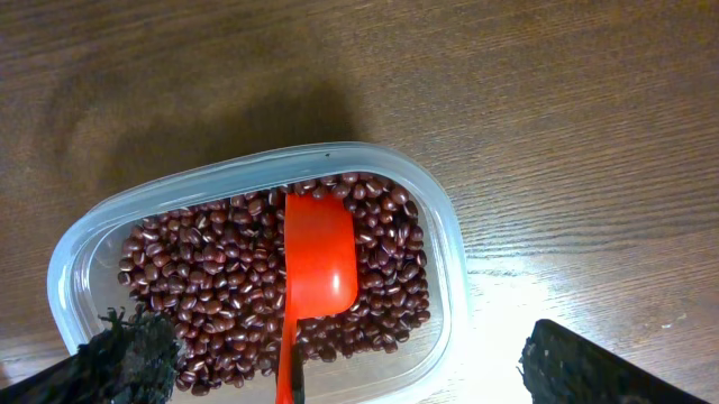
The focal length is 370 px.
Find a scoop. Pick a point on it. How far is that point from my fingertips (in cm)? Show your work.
Where the fingertips would meet: at (355, 334), depth ≈ 9.5 cm
Scoop: at (320, 262), depth ≈ 14.6 cm
Ahead = object depth - fingertip depth = 14.6 - 9.5 = 5.1 cm
Right of the fingertips ≈ -1.4 cm
Down from the fingertips ≈ -1.0 cm
Distance = √(ahead² + right² + down²) = √(5.1² + (-1.4)² + (-1.0)²) = 5.4 cm
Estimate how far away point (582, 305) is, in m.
0.233
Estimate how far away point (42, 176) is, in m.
0.200
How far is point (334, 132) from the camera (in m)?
0.201
